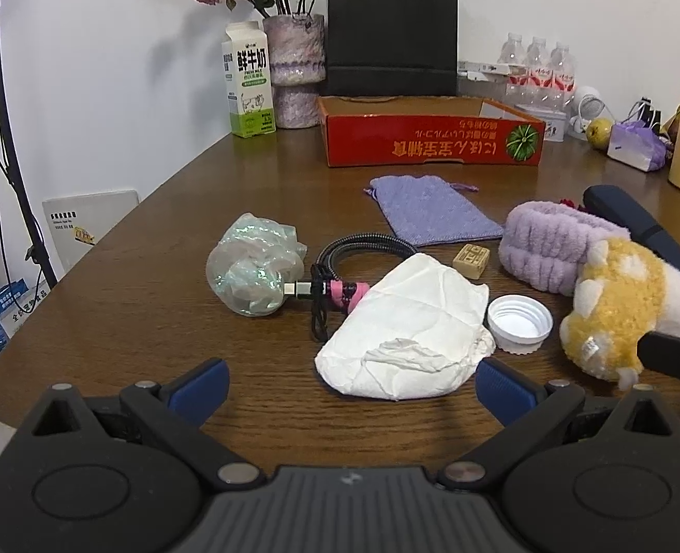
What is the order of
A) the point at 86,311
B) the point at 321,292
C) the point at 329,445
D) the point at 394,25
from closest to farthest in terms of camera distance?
the point at 329,445, the point at 321,292, the point at 86,311, the point at 394,25

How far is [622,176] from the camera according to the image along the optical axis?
1.646 feet

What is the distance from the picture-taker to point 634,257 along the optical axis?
0.184 m

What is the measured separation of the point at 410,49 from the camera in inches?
25.11

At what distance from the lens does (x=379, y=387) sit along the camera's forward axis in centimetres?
18.2

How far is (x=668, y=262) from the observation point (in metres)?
0.218

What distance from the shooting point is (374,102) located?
0.659 m

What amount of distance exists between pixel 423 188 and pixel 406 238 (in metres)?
0.114

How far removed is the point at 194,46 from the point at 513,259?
858 mm

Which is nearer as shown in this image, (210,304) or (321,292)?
(321,292)

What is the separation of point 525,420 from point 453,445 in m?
0.099

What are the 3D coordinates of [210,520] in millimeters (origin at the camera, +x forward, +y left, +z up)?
(47, 20, -37)

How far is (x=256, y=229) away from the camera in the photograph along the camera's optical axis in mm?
227

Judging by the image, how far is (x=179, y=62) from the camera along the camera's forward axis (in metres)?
0.768

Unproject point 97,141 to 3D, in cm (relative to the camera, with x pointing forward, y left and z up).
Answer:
(87.9, 68.5, 37.1)

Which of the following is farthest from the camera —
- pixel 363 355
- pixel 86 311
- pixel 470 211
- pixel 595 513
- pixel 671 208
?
pixel 671 208

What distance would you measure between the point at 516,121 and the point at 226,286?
0.461 m

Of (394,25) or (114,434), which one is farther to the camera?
(394,25)

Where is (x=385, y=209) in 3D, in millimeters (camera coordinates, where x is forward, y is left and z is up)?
(369, -44, 65)

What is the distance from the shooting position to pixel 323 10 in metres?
0.695

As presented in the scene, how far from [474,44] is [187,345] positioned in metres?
0.834

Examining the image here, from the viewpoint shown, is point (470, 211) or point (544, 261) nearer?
point (544, 261)

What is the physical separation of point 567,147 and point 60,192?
1380 millimetres
